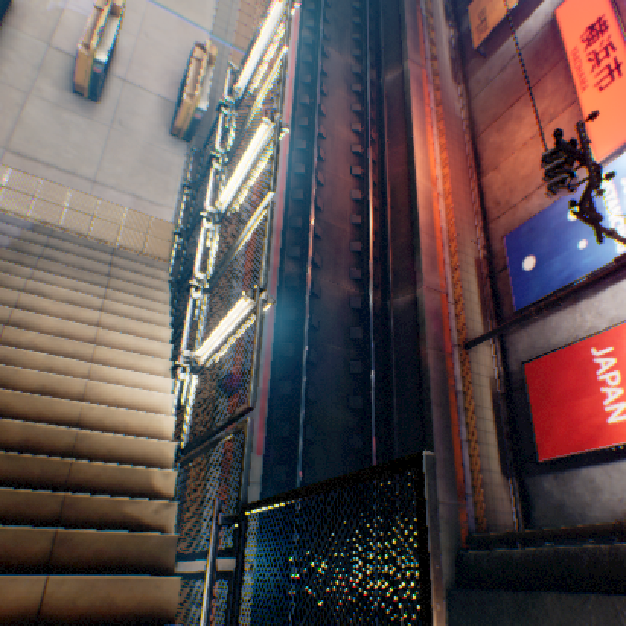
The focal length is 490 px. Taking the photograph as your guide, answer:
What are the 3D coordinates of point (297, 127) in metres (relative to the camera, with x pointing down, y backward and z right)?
(-5.84, -16.05, -0.41)

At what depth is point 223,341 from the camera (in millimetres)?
5924

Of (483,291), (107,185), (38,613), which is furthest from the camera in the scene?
(483,291)

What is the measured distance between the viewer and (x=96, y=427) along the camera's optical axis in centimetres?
556

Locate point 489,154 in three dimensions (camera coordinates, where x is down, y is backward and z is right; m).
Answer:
(-5.58, -17.33, 6.34)

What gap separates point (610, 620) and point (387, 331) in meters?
8.83

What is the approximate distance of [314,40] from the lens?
18.5m

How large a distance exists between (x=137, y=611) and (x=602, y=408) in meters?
10.1

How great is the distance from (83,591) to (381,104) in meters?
18.8

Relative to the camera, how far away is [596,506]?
10354mm

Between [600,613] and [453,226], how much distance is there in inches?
456

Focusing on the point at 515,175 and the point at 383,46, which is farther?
the point at 383,46

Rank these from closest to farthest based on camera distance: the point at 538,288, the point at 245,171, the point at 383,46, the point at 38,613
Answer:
the point at 38,613, the point at 245,171, the point at 538,288, the point at 383,46

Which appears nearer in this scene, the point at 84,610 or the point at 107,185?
the point at 84,610

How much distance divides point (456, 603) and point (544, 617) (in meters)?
2.23

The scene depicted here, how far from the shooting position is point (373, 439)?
1198 centimetres

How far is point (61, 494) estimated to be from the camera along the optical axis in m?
4.52

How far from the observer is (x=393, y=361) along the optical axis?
1352 centimetres

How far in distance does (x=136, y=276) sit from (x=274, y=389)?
4269 millimetres

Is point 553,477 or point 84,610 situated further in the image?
point 553,477

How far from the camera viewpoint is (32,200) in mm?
9555

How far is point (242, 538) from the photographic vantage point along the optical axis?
387 cm

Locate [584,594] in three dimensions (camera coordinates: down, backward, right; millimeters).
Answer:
(4733, -7522, 4556)
